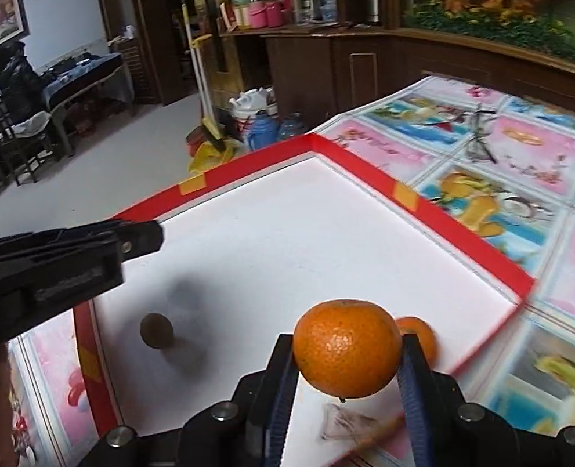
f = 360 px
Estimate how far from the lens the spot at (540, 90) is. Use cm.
85.2 cm
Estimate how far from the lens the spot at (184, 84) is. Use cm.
343.6 cm
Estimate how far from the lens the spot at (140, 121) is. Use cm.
311.9 cm
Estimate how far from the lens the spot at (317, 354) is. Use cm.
9.8 cm
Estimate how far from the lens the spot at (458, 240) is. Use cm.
22.6 cm
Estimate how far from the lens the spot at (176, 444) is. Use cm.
7.0 cm
